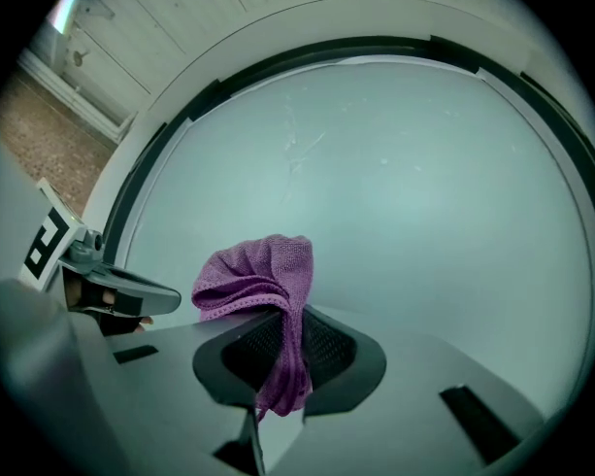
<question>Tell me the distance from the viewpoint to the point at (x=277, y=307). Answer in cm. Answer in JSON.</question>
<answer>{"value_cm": 9}</answer>
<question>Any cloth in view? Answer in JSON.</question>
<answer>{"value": true}</answer>
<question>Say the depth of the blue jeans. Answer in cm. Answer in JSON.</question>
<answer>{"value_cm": null}</answer>
